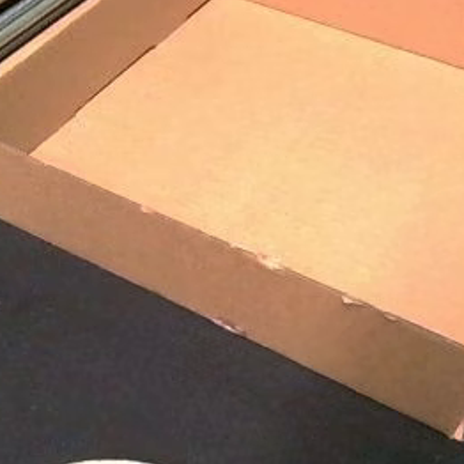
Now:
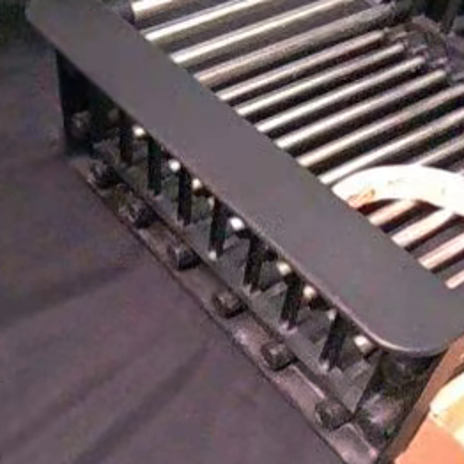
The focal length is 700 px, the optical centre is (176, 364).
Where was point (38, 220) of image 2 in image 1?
out of view
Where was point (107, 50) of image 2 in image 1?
out of view
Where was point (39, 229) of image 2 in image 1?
out of view
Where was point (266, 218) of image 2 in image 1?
out of view
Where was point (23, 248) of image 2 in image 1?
out of view
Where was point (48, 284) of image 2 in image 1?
out of view
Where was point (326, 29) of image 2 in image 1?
out of view
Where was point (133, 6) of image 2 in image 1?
out of view
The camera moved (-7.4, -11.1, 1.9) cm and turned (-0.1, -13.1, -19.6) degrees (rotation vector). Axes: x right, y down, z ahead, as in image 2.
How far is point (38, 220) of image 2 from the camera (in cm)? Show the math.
Match in image 1: out of view, so can't triangulate
Depth by eye ≈ 32.8 cm
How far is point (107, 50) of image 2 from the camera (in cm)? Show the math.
Match in image 1: out of view, so can't triangulate
Depth by eye ≈ 26.0 cm
